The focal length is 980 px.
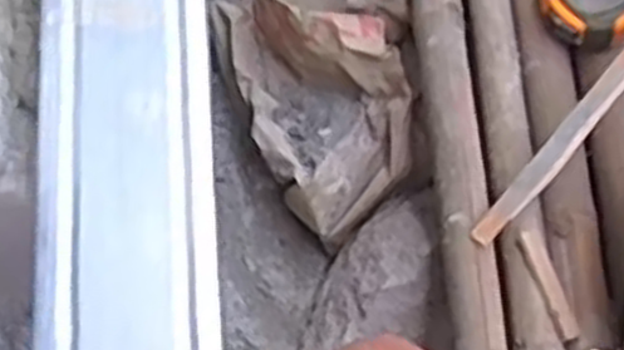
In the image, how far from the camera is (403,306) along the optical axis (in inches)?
36.12

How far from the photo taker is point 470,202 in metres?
0.88

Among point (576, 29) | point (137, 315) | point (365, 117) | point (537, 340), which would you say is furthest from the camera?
point (365, 117)

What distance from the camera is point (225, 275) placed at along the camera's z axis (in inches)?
41.57

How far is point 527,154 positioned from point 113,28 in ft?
1.88

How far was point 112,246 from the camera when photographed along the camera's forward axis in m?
0.39

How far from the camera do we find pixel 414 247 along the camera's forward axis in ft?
3.04

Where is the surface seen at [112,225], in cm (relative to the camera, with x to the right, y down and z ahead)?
(-8.0, 2.0, 39.3)

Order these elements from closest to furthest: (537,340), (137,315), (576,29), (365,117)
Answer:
1. (137,315)
2. (537,340)
3. (576,29)
4. (365,117)

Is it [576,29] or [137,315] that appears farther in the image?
[576,29]

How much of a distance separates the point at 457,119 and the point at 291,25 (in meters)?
0.21

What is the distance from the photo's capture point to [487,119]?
944 millimetres

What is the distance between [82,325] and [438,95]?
1.993 ft

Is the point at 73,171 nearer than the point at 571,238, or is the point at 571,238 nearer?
the point at 73,171

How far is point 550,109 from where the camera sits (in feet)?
3.11

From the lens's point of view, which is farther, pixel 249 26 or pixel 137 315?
pixel 249 26

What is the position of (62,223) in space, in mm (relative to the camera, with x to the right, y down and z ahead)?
(-100, 20, 395)

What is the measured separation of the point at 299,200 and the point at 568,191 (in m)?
0.28

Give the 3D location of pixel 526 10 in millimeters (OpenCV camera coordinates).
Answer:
(213, -163, 981)

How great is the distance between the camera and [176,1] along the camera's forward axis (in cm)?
43.4

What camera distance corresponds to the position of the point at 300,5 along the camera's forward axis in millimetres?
1039

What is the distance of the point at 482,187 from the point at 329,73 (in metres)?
0.22

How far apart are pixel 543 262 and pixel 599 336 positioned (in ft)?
0.27
